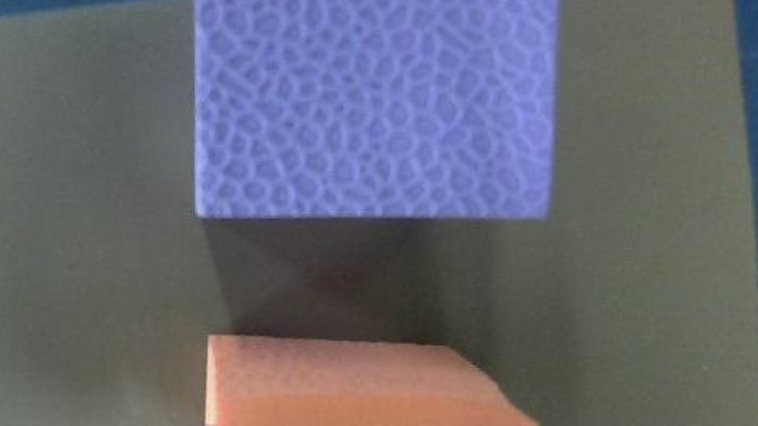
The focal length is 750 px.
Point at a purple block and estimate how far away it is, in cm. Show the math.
Position in the image: (377, 36)
Edge pixels: (197, 57), (554, 57)
Apparent size = 554 - 197 = 357 px
Physical size ≈ 5.9 cm
Depth = focal length * physical size / apparent size = 750 * 5.9 / 357 = 12.4 cm
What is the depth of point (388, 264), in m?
0.19
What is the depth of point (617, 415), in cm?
19.9
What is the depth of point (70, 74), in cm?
17.0
